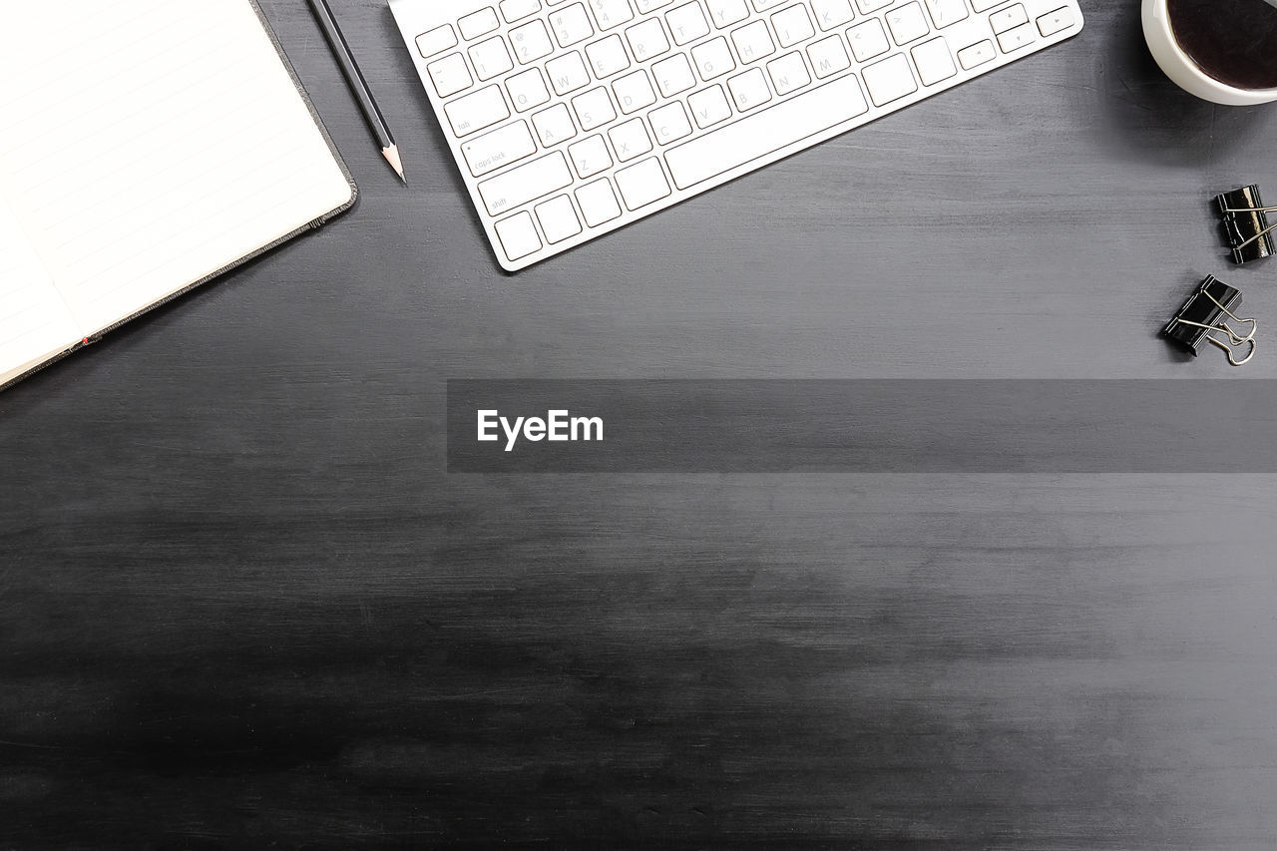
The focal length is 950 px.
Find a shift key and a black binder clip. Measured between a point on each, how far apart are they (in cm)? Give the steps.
Shift key: pixel (525, 183), depth: about 42.1 cm
Black binder clip: pixel (1212, 321), depth: about 43.2 cm
Difference across the image: about 31.5 cm
Depth difference = 43.2 - 42.1 = 1.1 cm
Total distance = sqrt(difference across the image^2 + depth difference^2) = sqrt(31.5^2 + 1.1^2) = 31.5 cm
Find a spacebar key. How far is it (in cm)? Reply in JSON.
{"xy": [765, 132], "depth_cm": 42.4}
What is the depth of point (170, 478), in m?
0.433
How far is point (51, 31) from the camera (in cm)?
40.1
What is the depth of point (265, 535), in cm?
43.6
